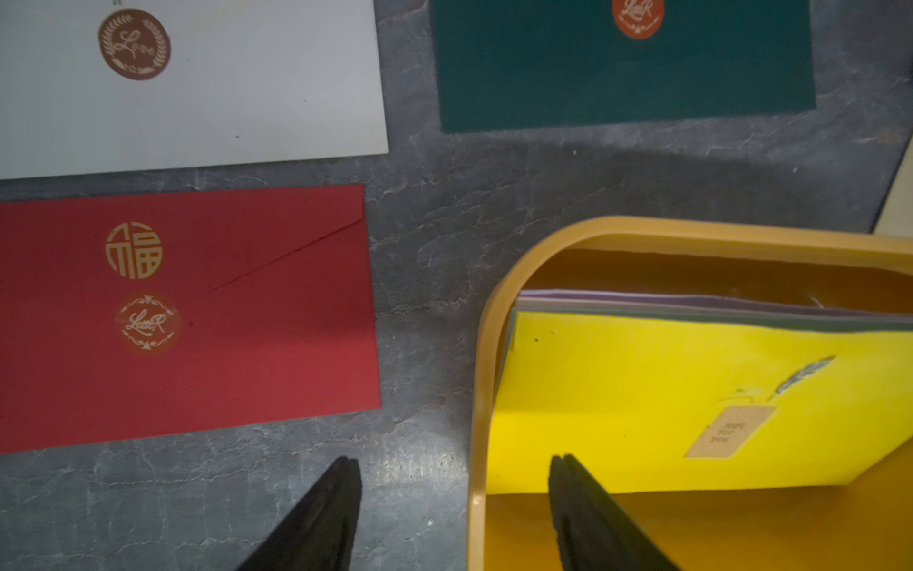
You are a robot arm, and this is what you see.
[request] If you cut the photo vertically between the white envelope @ (x=222, y=98) and the green envelope @ (x=622, y=74), would the green envelope @ (x=622, y=74) be on the right-hand piece?
[reply] Yes
[request] To help a person at the camera spot the green envelope @ (x=622, y=74), should I tell them it's left or right of the red envelope @ (x=237, y=336)?
[reply] Right
[request] If this photo were turned upside down, which would then appear higher in it: the red envelope @ (x=237, y=336) or the green envelope @ (x=622, y=74)?
[reply] The red envelope
